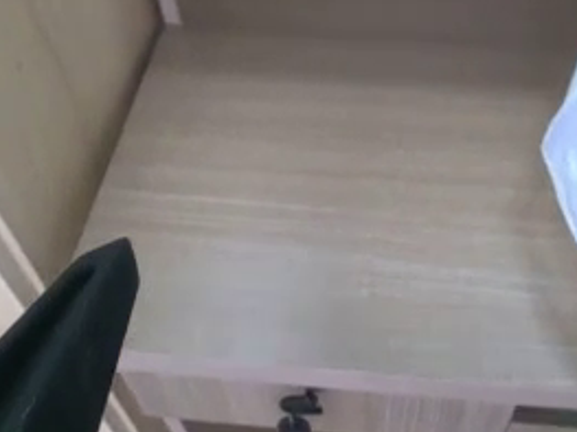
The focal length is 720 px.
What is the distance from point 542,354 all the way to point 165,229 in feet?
0.893

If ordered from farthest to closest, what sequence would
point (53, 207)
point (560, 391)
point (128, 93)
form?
point (128, 93)
point (53, 207)
point (560, 391)

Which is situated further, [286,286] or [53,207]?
[53,207]

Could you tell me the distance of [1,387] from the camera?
0.097 m

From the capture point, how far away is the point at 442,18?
0.669m

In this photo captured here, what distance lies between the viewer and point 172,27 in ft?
2.220

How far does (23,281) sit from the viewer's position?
1.712 feet

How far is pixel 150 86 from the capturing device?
2.054ft

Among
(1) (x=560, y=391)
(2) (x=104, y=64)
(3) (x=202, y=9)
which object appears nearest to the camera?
(1) (x=560, y=391)

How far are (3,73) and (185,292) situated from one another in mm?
174

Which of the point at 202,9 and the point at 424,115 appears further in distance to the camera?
the point at 202,9

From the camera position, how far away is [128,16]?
2.045 feet

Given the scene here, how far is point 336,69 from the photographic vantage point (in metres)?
0.631

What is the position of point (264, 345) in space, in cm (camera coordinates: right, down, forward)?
(-1.6, 8.4, 46.5)

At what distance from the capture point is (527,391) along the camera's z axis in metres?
0.441

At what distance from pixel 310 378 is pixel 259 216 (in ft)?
0.424

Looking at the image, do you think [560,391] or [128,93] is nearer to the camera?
[560,391]

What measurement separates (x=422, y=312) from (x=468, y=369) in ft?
0.163

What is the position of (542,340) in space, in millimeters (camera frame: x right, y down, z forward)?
(163, 81, 454)

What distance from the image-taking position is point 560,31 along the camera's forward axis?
2.135 feet

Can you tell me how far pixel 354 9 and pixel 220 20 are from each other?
0.396 feet

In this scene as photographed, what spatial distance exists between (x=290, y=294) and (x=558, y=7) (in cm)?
39.2

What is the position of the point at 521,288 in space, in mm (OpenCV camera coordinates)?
(156, 49, 480)
